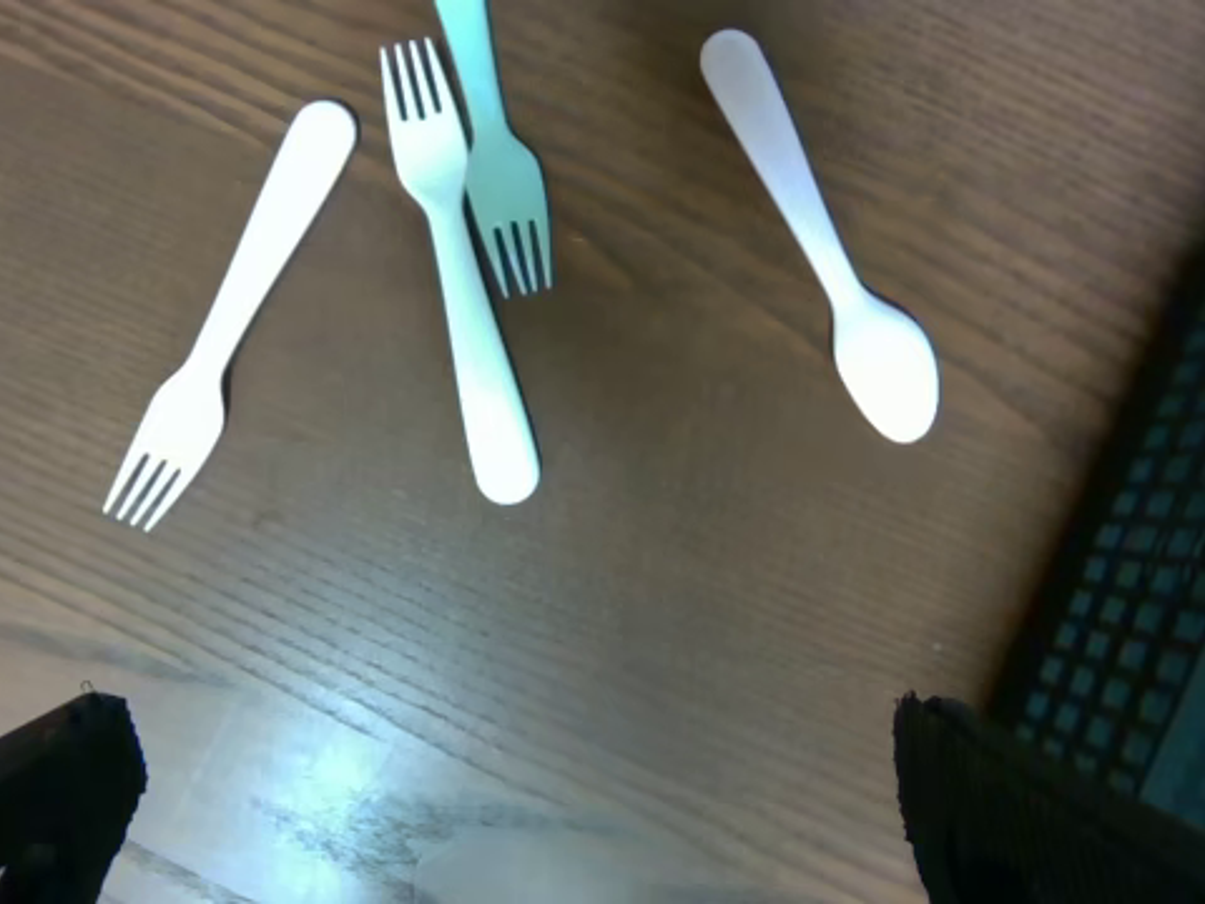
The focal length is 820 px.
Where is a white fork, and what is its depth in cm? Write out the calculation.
Position in the image: (176, 438)
Opposite edges: (132, 522), (340, 107)
Apparent span = √((340 - 132)² + (522 - 107)²) = 464 px
Physical span ≈ 16.3 cm
Depth = focal length · physical span / apparent span = 820 · 16.3 / 464 = 28.8 cm
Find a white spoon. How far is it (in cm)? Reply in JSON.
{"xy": [884, 355], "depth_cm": 28.6}
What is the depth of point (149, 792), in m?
0.285
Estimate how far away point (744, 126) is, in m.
0.289
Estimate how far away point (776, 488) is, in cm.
29.0
